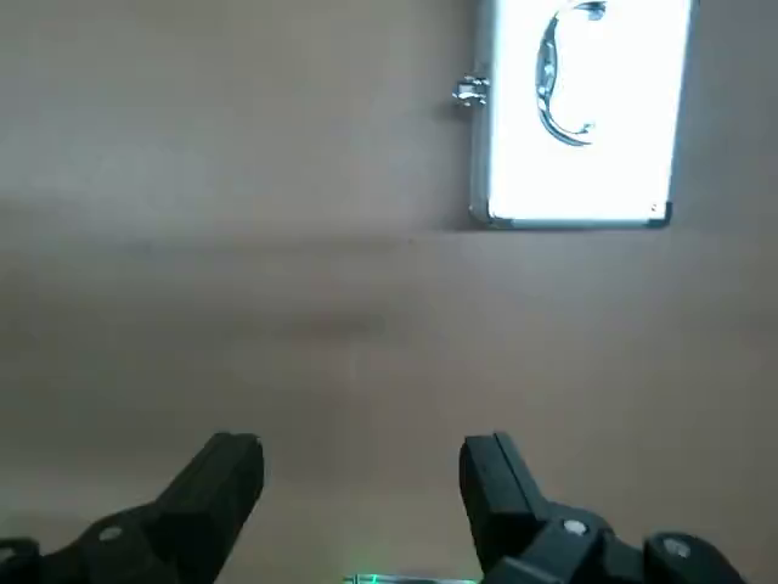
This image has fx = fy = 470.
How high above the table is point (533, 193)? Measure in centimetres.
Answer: 8.8
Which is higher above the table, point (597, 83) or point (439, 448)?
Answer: point (597, 83)
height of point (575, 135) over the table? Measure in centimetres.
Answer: 9.1
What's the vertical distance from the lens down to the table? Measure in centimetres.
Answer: 56.9
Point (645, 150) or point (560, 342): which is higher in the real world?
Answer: point (645, 150)
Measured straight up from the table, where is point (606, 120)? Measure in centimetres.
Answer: 9.7
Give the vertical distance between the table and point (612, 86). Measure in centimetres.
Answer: 9.7
